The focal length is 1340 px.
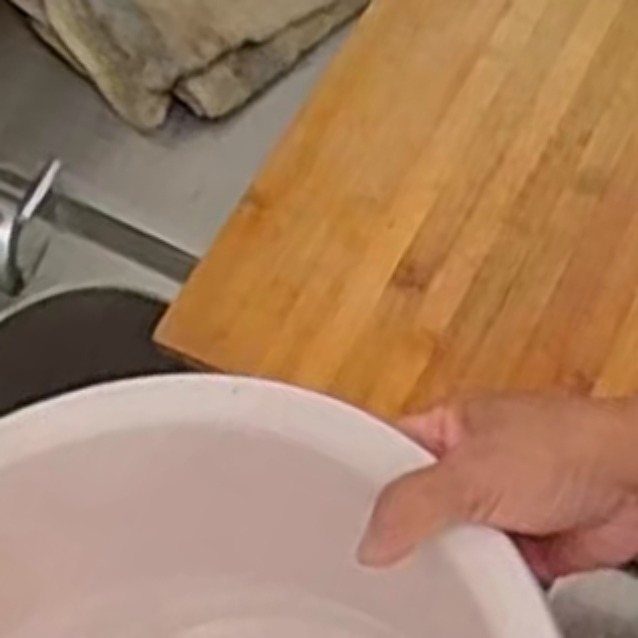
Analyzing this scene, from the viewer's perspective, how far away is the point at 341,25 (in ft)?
2.506

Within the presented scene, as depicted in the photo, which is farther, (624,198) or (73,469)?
(624,198)

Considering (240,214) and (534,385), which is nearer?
(534,385)

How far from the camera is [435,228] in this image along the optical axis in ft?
2.209

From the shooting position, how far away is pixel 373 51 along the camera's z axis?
725 millimetres

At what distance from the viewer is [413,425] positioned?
0.505m

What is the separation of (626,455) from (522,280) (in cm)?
21.0

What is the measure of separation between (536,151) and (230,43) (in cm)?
18.3

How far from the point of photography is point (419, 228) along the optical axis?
2.212 feet

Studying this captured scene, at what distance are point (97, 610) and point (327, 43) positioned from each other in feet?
1.109

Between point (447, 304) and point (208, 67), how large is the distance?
20.4 cm

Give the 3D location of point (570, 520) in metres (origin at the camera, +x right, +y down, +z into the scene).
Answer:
(0.086, 0.068, 0.455)

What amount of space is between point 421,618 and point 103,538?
141 millimetres

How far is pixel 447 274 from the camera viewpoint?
65.2 centimetres

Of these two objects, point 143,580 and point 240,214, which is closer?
point 143,580

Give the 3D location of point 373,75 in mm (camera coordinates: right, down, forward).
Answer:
(29, -131, 718)

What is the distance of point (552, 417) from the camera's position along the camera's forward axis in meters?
0.461

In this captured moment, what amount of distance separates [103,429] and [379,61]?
0.897ft

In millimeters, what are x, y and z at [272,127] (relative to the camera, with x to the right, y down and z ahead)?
(-25, -106, 746)

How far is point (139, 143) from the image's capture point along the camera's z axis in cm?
75.4

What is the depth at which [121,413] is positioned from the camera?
0.555 m
